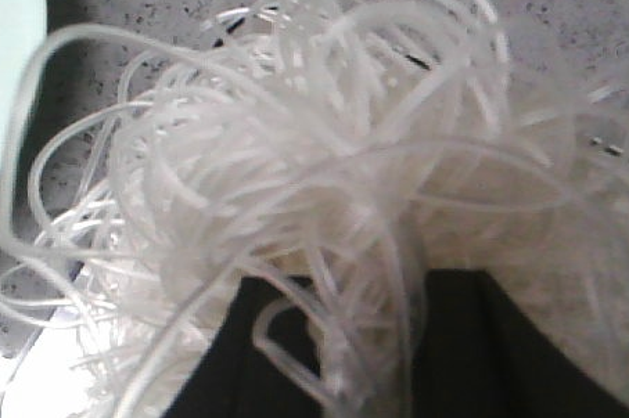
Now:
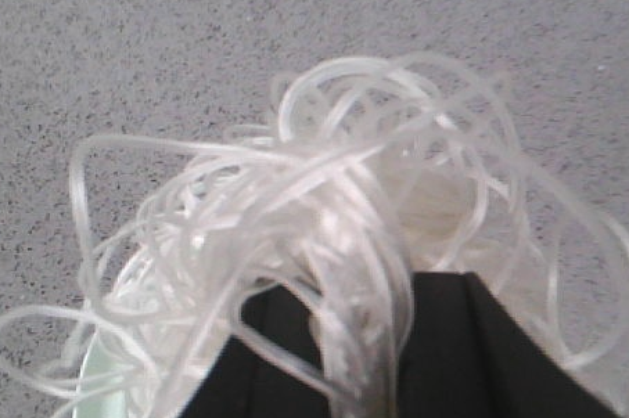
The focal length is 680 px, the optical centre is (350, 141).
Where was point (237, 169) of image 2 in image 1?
moved
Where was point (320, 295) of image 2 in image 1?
moved
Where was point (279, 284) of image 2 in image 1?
moved
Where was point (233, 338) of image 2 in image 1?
on the gripper
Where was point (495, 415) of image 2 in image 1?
on the gripper
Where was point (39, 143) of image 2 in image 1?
out of view
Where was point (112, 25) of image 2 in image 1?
out of view
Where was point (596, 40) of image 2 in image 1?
out of view
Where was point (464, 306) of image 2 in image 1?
on the gripper
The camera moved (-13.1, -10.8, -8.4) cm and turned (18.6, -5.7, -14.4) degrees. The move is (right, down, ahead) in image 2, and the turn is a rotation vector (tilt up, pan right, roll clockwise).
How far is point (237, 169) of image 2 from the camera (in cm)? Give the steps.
In image 1: it moved, so can't triangulate
Depth by eye ≈ 13.6 cm
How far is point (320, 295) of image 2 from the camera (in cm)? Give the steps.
In image 1: it moved, so can't triangulate
Depth by eye ≈ 10.5 cm
